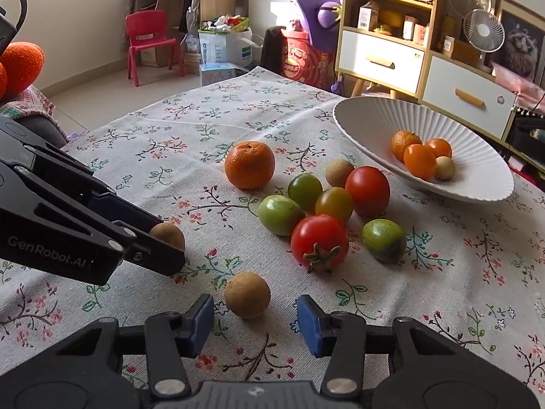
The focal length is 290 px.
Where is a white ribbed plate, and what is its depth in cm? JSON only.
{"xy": [369, 120], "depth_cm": 29.4}
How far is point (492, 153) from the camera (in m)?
0.24
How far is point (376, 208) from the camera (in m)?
0.20
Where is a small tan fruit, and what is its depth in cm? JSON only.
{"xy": [247, 292], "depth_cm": 14.7}
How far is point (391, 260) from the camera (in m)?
0.18
